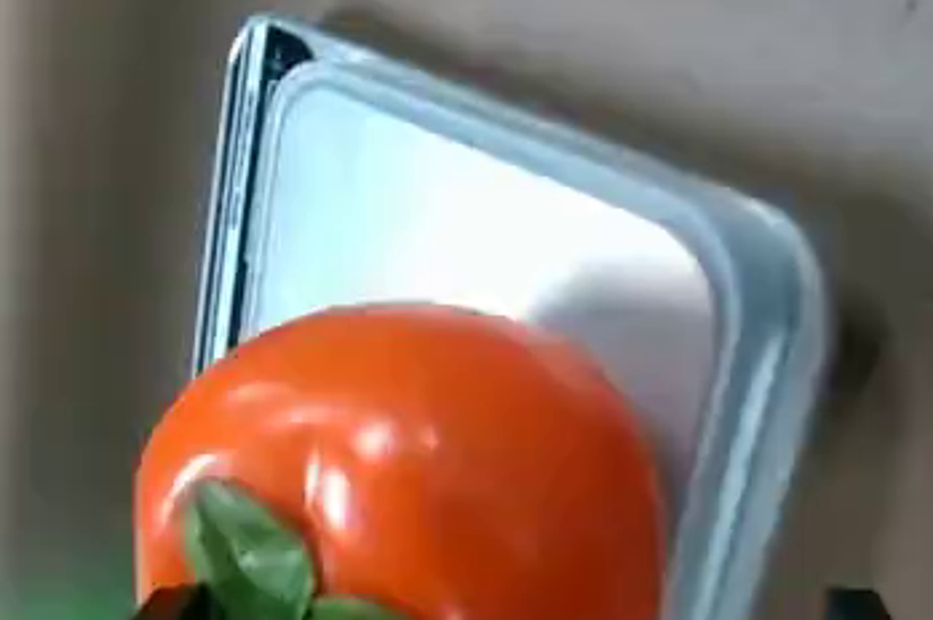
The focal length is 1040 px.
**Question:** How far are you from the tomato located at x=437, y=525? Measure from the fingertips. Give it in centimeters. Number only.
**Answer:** 2.6

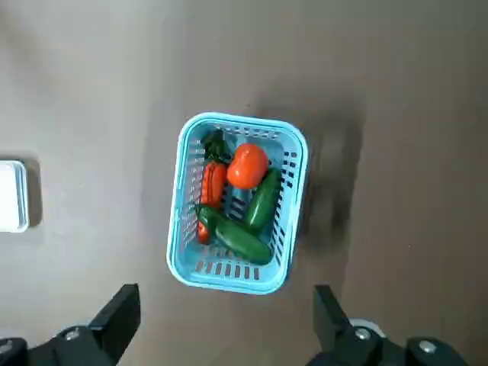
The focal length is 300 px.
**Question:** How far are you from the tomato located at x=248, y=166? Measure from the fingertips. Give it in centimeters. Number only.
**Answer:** 38.0

